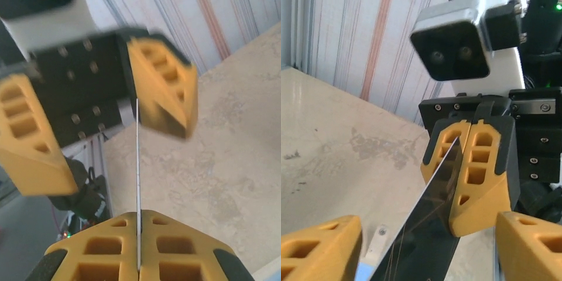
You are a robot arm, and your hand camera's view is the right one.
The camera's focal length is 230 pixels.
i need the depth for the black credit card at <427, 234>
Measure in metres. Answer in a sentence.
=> The black credit card at <427, 234> has a depth from the camera of 0.100 m.
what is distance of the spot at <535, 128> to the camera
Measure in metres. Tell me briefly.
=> The scene depth at the spot at <535, 128> is 0.155 m.
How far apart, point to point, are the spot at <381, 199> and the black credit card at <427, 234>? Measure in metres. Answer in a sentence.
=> A straight line from the spot at <381, 199> to the black credit card at <427, 234> would be 0.361 m long.
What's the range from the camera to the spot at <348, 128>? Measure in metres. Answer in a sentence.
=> The z-distance from the camera to the spot at <348, 128> is 0.586 m.
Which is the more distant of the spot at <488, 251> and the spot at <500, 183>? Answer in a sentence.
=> Comparing the spot at <500, 183> and the spot at <488, 251>, the more distant object is the spot at <488, 251>.
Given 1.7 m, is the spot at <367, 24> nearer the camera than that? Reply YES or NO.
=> YES
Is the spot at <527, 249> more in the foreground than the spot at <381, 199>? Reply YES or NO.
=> YES
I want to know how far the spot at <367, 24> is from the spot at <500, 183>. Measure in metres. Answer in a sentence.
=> The distance from the spot at <367, 24> to the spot at <500, 183> is 0.700 m.
